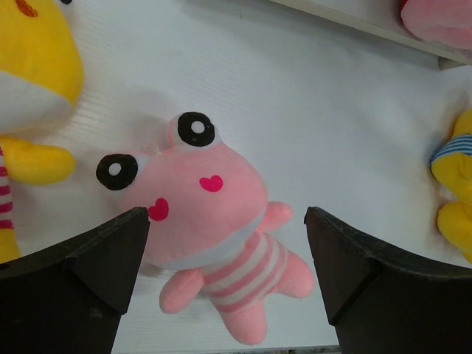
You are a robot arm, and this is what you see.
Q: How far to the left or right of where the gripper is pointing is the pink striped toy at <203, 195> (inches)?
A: Left: 0.7 inches
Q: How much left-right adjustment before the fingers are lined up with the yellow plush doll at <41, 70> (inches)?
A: Left: 3.9 inches
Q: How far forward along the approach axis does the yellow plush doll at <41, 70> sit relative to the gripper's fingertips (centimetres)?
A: 6.2 centimetres
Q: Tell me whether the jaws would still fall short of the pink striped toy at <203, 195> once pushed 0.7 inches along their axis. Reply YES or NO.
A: YES
